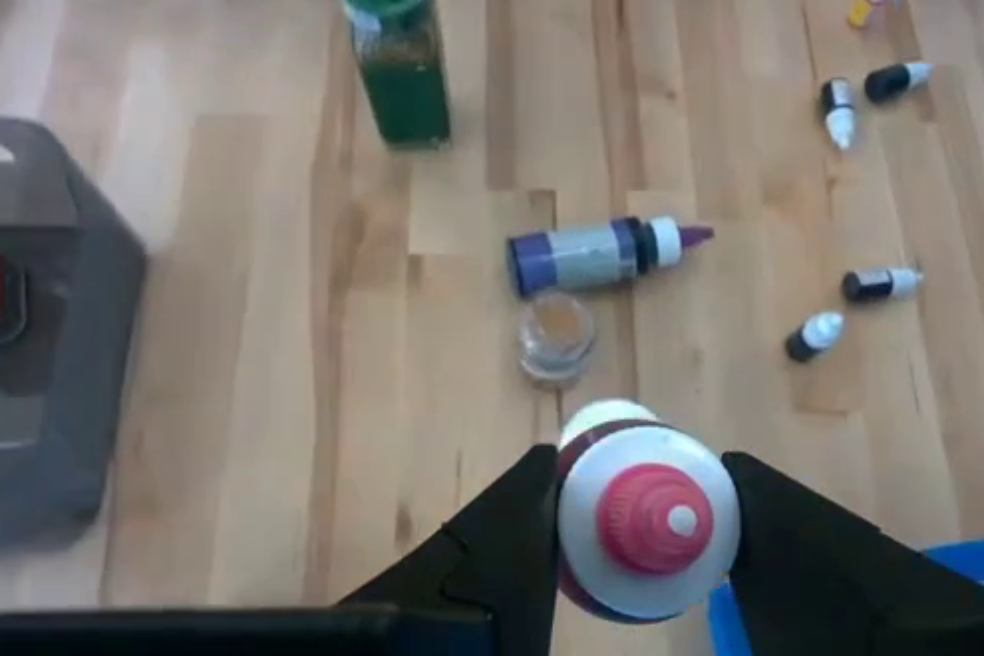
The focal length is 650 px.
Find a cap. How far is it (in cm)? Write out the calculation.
Position in the image: (653, 503)
Endpoints: (597, 518), (712, 518)
Size in pixels = 712 - 597 = 115 px
Actual size ≈ 1.6 cm
Distance from the camera = focal length * actual size / size in pixels = 650 * 1.6 / 115 = 9.0 cm
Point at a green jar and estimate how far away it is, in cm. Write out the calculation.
Position in the image: (398, 42)
Endpoints: (361, 78), (442, 65)
Size in pixels = sqrt((442 - 361)^2 + (78 - 65)^2) = 82 px
Actual size ≈ 4.2 cm
Distance from the camera = focal length * actual size / size in pixels = 650 * 4.2 / 82 = 33.3 cm
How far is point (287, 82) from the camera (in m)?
0.401
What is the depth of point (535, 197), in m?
0.395
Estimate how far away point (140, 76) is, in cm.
39.2
